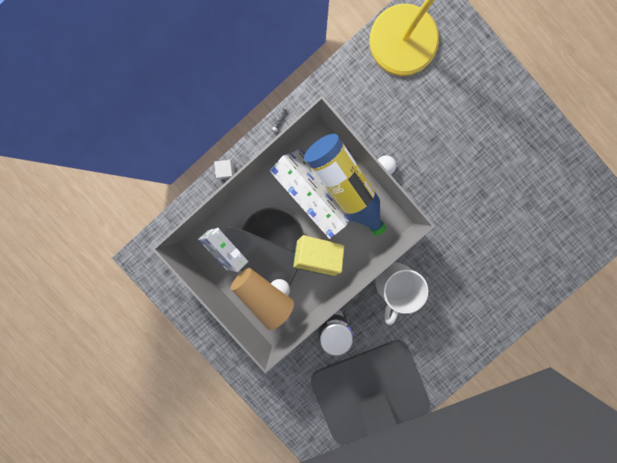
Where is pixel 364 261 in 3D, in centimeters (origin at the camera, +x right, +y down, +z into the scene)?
(11.6, 6.2, 76.6)

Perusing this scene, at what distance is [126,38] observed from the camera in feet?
2.374

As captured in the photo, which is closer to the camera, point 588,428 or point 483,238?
point 588,428

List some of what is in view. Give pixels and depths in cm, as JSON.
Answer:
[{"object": "bottle", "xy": [345, 182], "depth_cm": 61.6}, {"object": "sponge", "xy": [318, 256], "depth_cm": 68.2}, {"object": "cube", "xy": [224, 169], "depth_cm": 72.7}, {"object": "cup", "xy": [262, 299], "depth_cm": 61.9}]

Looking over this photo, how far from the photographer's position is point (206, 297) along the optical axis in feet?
2.233

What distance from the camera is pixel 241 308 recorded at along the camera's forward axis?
0.774m

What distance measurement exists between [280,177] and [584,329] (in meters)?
1.705

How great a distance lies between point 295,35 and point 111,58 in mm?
746

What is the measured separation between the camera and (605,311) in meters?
1.643

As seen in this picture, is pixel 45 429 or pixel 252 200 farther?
pixel 45 429

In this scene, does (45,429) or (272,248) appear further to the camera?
(45,429)

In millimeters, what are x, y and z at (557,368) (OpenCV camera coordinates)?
(1122, 618, 1661)

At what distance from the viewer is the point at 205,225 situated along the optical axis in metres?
0.764

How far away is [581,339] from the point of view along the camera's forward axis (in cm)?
165.1

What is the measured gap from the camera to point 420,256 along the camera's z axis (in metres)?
0.767

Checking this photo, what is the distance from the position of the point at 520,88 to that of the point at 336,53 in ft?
1.245

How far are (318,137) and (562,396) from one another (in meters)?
0.602

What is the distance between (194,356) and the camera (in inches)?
65.76
